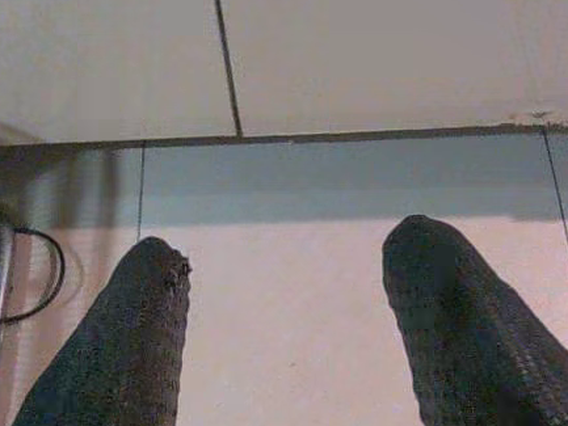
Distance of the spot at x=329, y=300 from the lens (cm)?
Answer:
Roughly 67.2 centimetres.
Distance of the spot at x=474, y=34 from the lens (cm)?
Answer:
Roughly 51.9 centimetres.
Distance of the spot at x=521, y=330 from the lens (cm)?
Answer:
Roughly 6.9 centimetres.
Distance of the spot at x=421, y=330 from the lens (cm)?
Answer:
Roughly 8.8 centimetres.
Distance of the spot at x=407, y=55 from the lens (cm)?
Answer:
Roughly 54.6 centimetres.
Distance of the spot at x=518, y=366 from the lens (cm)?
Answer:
Roughly 6.5 centimetres.
